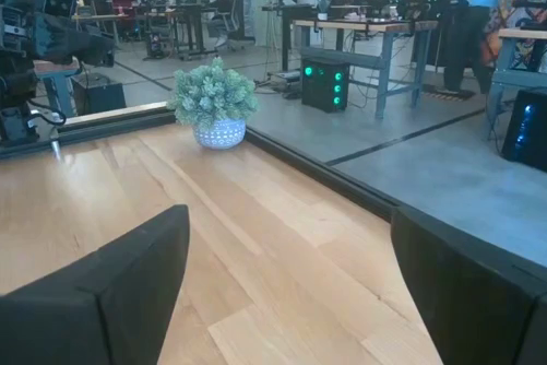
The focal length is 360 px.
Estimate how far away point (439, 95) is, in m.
4.052
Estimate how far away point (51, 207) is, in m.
0.472
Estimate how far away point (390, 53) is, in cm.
328.7
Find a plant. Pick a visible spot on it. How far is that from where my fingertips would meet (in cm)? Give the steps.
Where the fingertips would meet: at (298, 227), depth: about 10.9 cm
Plant: at (214, 92), depth: about 56.8 cm
Ahead = object depth - fingertip depth = 56.8 - 10.9 = 45.9 cm
Right of the fingertips: about -8.9 cm
Down from the fingertips: about -13.7 cm
Total distance = sqrt(ahead^2 + right^2 + down^2) = sqrt(45.9^2 + (-8.9)^2 + (-13.7)^2) = 48.7 cm
